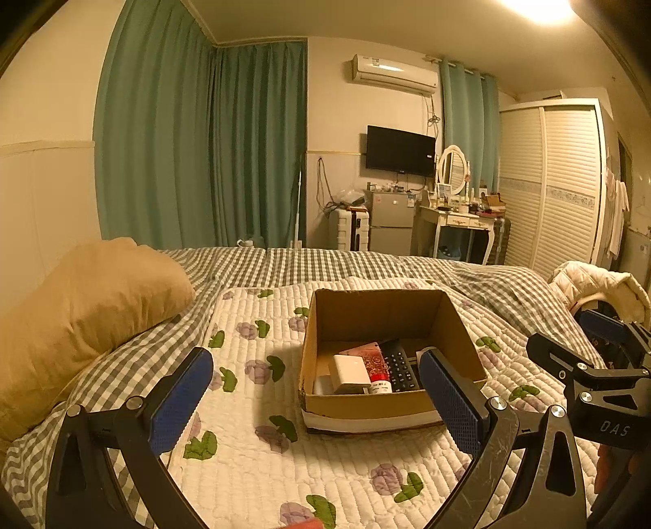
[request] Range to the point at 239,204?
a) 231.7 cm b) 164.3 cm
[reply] a)
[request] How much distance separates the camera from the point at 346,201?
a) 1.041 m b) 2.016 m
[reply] b)
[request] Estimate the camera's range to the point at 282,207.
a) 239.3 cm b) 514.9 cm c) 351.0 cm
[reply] a)
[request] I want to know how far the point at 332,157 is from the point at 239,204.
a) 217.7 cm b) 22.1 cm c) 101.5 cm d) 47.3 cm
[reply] c)
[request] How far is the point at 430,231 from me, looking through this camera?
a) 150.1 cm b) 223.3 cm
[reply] b)
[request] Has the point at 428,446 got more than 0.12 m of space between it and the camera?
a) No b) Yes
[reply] b)
